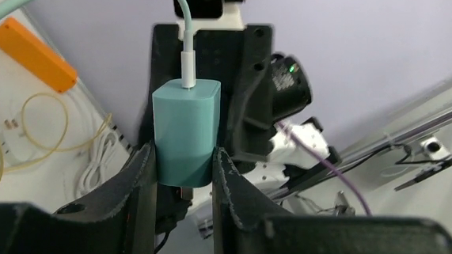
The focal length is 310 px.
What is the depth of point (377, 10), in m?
0.67
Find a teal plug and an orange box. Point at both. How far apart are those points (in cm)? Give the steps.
Teal plug: pixel (187, 113), depth ~ 13.0 cm
Orange box: pixel (10, 37), depth ~ 53.1 cm
Gap across the image ~ 35.0 cm
Depth gap = 53.1 - 13.0 = 40.1 cm
Distance = sqrt(gap across the image**2 + depth gap**2) = sqrt(35.0**2 + 40.1**2) = 53.2 cm
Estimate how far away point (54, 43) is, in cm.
75.2
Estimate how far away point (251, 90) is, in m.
0.19
